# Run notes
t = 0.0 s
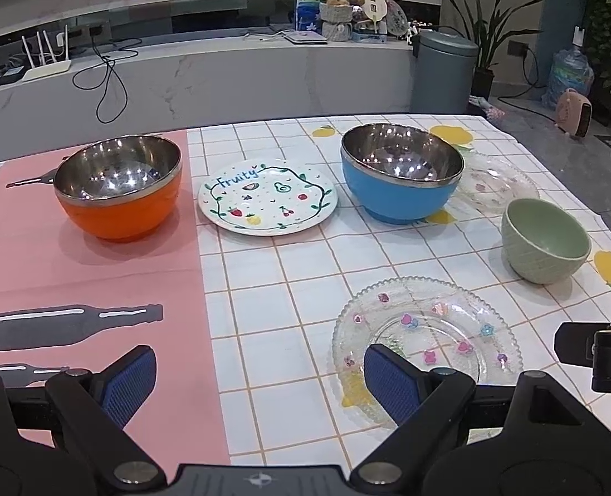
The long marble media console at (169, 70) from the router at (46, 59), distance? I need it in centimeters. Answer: 56 cm.
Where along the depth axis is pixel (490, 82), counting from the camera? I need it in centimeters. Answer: 182 cm.
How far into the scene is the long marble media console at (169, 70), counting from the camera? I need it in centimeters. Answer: 140 cm.
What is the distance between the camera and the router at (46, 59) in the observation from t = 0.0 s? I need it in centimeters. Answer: 134 cm.
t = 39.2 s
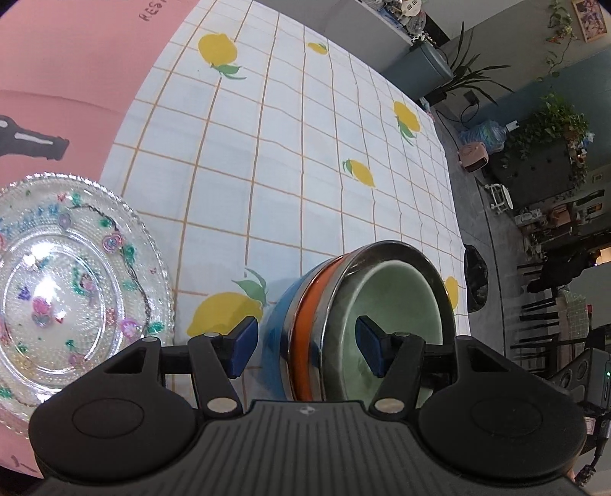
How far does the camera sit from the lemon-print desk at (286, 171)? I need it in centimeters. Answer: 26 cm.
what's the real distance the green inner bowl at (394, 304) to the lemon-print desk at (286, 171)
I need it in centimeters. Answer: 15 cm.
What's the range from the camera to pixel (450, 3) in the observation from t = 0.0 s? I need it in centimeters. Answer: 175 cm.
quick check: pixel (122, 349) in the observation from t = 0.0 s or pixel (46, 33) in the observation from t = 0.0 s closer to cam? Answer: Pixel (122, 349) in the observation from t = 0.0 s.
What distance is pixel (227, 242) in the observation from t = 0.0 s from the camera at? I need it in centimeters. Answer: 40 cm.
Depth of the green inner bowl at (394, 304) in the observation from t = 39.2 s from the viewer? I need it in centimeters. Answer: 19 cm.
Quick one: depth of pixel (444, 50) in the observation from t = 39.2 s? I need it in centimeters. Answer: 138 cm.
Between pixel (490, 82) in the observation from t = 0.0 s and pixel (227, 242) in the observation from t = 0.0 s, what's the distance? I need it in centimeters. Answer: 193 cm.
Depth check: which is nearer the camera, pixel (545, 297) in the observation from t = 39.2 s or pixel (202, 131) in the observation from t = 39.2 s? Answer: Pixel (202, 131) in the observation from t = 39.2 s.
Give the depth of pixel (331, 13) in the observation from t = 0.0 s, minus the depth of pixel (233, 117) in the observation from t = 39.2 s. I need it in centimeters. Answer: 132 cm.
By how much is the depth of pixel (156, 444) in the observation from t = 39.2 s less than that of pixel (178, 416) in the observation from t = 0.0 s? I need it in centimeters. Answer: 21 cm.
